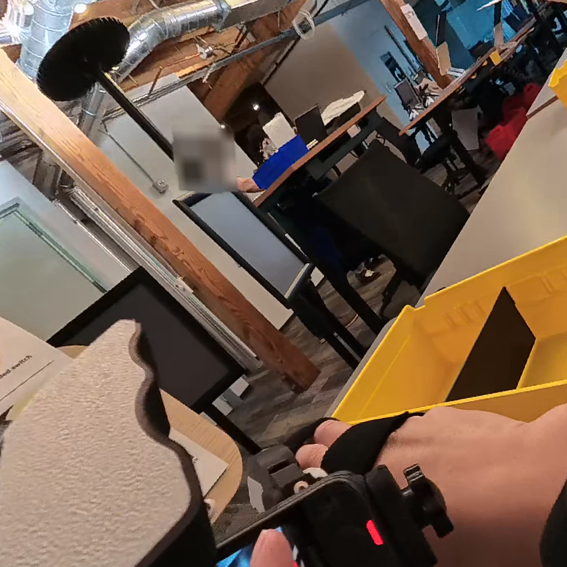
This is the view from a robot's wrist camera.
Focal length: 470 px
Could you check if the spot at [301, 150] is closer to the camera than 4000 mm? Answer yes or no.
yes
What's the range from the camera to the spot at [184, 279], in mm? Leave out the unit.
3303
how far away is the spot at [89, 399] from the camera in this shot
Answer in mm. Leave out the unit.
97
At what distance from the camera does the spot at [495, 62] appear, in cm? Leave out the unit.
458.0
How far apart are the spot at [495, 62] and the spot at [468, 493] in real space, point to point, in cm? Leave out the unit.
537.5
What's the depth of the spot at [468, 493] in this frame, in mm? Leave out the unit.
166
